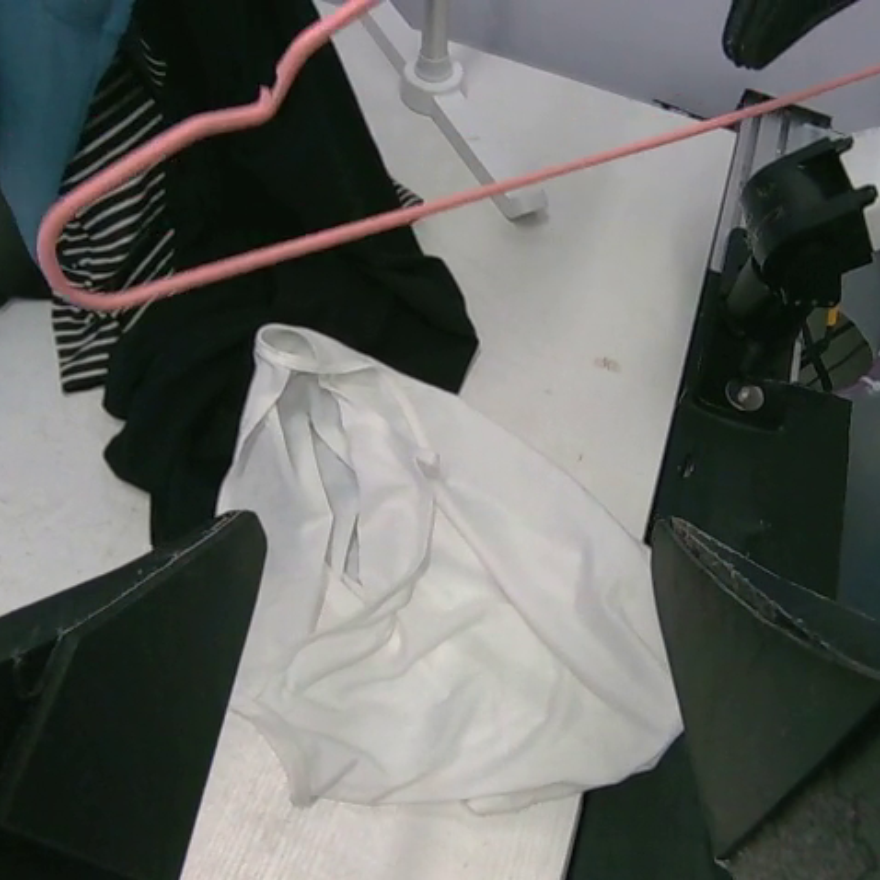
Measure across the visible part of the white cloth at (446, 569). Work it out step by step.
Real size: about 25.4 cm
Edge pixels: (433, 388), (463, 799)
Size in pixels = sqrt((463 - 433)^2 + (799 - 388)^2) = 412 px
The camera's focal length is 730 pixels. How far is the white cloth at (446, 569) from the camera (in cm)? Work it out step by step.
Distance from the camera = focal length * real size / size in pixels = 730 * 25.4 / 412 = 45.0 cm
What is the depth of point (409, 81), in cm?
65.2
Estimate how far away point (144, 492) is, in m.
0.446
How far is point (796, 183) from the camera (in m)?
0.468
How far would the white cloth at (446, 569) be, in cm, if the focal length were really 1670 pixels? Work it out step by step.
Distance from the camera = focal length * real size / size in pixels = 1670 * 25.4 / 412 = 103.0 cm
